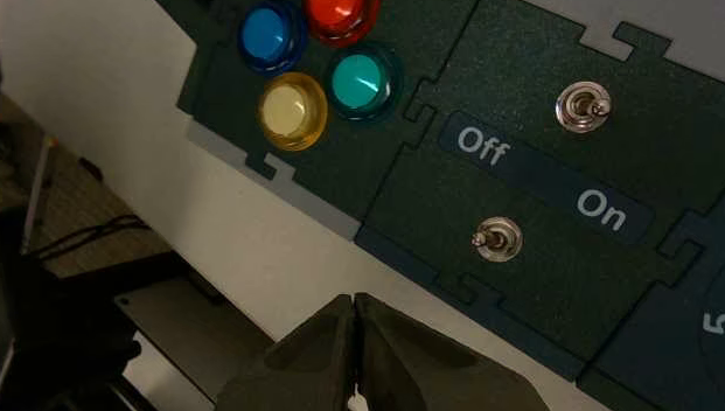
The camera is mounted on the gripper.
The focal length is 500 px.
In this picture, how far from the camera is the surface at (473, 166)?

191 mm

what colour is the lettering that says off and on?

the lettering is white.

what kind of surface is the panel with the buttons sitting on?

a pale, flat tabletop

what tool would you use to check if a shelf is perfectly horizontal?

a spirit level

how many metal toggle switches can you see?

there are two metal toggle switches.

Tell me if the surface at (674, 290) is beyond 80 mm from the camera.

yes

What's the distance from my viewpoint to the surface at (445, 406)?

75 mm

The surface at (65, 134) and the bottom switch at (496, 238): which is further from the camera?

the surface at (65, 134)

